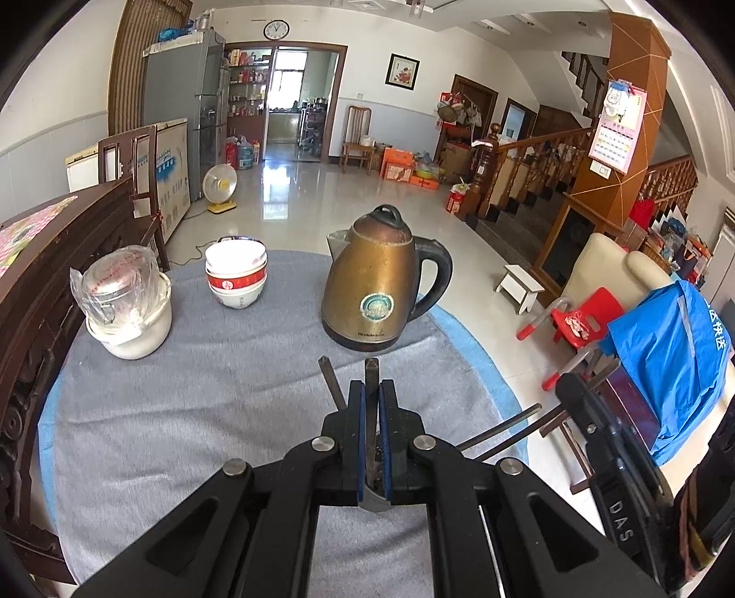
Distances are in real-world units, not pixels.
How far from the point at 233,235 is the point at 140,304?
181.9 centimetres

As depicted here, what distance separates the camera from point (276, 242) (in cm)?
192.5

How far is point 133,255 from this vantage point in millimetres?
336

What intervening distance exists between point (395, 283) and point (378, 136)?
174.48 inches

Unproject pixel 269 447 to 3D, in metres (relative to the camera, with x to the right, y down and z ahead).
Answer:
(-0.128, 0.174, 0.329)

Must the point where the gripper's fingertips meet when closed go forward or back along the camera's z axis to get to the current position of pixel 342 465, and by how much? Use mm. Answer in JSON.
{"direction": "back", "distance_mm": 57}

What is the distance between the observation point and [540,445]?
3.323 feet

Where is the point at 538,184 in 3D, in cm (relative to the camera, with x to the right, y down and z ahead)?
(208.3, -158.7, 268.6)

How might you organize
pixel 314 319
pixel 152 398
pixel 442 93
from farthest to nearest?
pixel 442 93 > pixel 314 319 > pixel 152 398

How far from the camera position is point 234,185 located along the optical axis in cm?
213.1

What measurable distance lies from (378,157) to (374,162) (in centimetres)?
10.9

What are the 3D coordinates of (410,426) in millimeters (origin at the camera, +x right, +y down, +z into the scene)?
(16, 40, 96)

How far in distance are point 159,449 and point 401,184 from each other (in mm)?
4031

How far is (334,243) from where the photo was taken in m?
0.42

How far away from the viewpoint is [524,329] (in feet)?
5.00

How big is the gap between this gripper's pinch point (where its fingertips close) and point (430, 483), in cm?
6.5

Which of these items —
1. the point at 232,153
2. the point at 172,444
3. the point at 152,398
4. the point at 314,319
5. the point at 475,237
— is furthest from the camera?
the point at 232,153

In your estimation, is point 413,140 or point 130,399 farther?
point 413,140

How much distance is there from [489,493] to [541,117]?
638.2 centimetres

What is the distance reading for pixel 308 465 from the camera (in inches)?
2.70

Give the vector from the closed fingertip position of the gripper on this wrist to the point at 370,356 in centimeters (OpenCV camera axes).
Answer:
(0.8, 3.4, 35.2)

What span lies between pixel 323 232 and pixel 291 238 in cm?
27.9

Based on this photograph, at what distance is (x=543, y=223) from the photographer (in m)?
2.37

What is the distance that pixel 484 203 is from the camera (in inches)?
109.12

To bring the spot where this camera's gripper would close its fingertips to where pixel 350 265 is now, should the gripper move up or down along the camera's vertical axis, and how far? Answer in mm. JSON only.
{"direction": "up", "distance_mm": 109}

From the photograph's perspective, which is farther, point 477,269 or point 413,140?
point 413,140

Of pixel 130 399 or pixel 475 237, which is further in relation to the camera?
pixel 475 237
